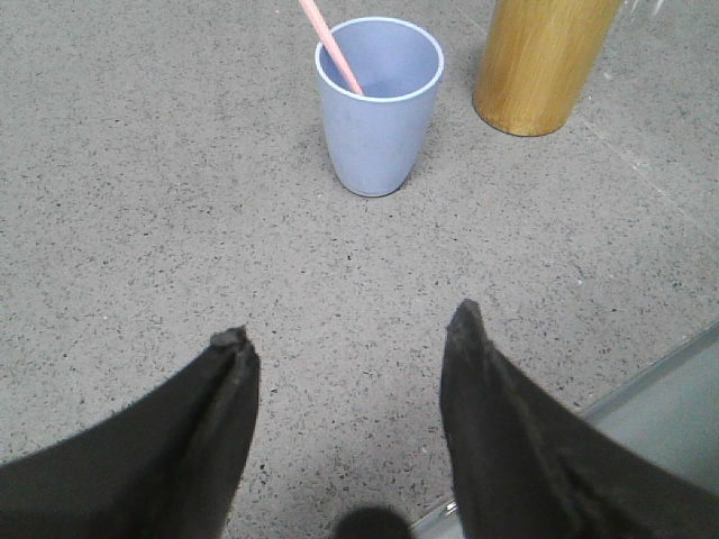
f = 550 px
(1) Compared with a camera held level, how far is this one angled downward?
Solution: 58 deg.
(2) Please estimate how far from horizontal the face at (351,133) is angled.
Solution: 83 deg.
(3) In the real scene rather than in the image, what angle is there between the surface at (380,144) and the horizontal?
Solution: 82 deg.
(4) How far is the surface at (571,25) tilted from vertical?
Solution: 1 deg.
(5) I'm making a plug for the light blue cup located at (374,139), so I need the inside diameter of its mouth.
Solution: 0.072 meters.
